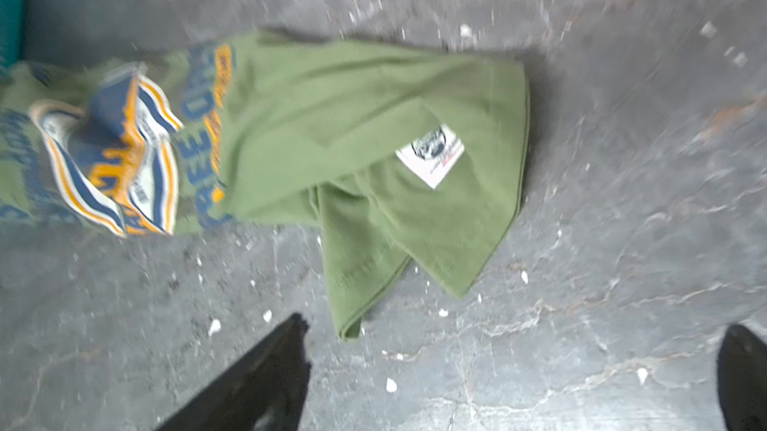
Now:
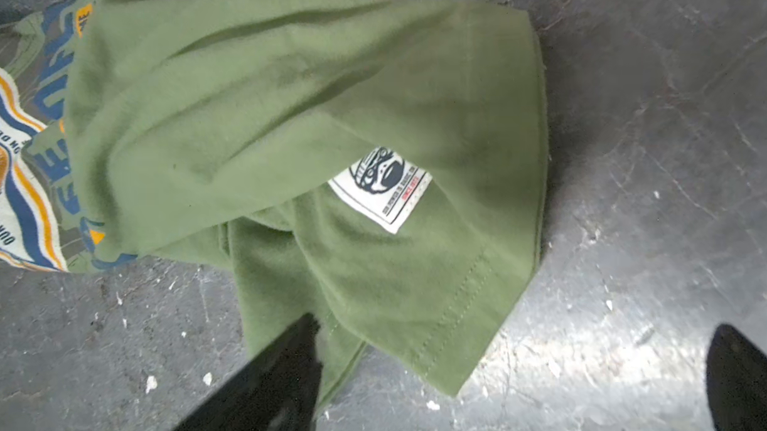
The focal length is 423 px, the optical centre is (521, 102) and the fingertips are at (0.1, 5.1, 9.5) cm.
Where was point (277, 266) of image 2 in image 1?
[348, 214]
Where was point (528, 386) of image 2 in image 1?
[507, 291]
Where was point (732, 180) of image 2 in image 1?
[626, 158]
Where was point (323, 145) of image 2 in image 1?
[408, 120]
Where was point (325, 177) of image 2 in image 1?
[397, 148]
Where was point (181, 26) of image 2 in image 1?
[308, 61]
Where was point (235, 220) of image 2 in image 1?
[322, 184]
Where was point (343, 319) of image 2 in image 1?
[397, 239]
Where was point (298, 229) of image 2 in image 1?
[371, 185]
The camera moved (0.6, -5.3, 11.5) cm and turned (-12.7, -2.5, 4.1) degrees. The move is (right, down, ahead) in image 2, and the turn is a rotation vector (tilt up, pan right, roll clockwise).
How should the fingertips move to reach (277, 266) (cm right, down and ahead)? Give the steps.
Match in image 1: (348, 214)
Lens distortion: small
Corrected for the turn = (348, 214) rotated by (12.7, 2.5, -4.1) degrees = (380, 128)
Shift in y = 128 - 266 = -138 px
Pixels from centre = 128 - 102 = 26 px
Depth = (focal length * move down - pixels from centre * move ahead) / shift = (423 * (-5.3) - 26 * 11.5) / (-138) = (-2241.9 - 299) / (-138) = -2540.9 / (-138) = 18.4 cm
Right of the camera ~ -10.6 cm
Down from the camera ~ 6.7 cm
Offset = (right, down, depth) - fingertips = (-10.6, 6.7, 18.4) - (0.1, 5.1, 9.5) = (-10.7, 1.6, 8.9) cm
Between the fingers? no
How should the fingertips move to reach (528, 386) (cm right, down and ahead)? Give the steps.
Match in image 1: (507, 291)
Lens distortion: small
Corrected for the turn = (507, 291) rotated by (12.7, 2.5, -4.1) degrees = (535, 187)
Shift in y = 187 - 386 = -199 px
Pixels from centre = 187 - 102 = 85 px
Depth = (focal length * move down - pixels from centre * move ahead) / shift = (423 * (-5.3) - 85 * 11.5) / (-199) = (-2241.9 - 977.5) / (-199) = -3219.4 / (-199) = 16.2 cm
Right of the camera ~ 0.3 cm
Down from the camera ~ 10.2 cm
Offset = (right, down, depth) - fingertips = (0.3, 10.2, 16.2) - (0.1, 5.1, 9.5) = (0.2, 5.1, 6.7) cm
Between the fingers? no
